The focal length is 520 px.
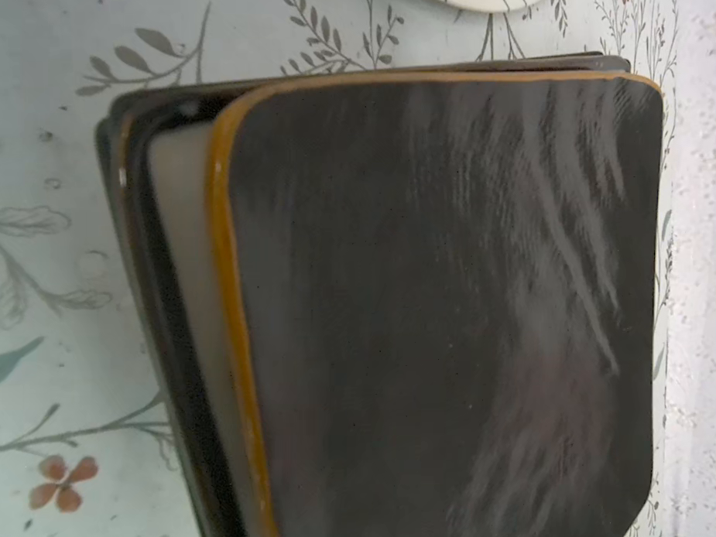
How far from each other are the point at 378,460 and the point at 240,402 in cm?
3.9

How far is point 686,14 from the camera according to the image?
1.201ft

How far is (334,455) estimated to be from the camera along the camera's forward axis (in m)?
0.116

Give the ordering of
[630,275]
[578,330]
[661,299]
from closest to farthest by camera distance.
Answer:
[578,330], [630,275], [661,299]

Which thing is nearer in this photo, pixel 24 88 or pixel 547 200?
pixel 24 88

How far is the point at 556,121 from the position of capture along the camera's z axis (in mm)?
164

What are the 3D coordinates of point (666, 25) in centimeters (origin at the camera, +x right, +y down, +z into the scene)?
(21.0, -15.5, 32.4)

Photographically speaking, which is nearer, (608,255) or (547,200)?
(547,200)

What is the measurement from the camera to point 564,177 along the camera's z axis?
170 mm

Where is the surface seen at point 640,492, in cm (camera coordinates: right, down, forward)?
(15.0, 11.2, 25.2)

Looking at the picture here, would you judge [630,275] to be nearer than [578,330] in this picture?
No

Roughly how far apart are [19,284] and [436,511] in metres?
0.113

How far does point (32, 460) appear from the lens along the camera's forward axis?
13.8 cm

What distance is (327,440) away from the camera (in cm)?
11.5

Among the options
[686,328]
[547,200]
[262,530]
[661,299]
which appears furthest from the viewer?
[686,328]

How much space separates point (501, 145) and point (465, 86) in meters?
0.021

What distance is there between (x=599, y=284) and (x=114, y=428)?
0.168m

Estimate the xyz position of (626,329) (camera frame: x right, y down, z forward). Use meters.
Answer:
(0.123, 0.026, 0.219)

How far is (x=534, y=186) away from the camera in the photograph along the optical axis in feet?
0.522

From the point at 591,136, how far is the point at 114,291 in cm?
15.7

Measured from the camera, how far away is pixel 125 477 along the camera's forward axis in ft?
0.494

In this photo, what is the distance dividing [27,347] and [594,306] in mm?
178

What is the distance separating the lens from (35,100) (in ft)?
0.428
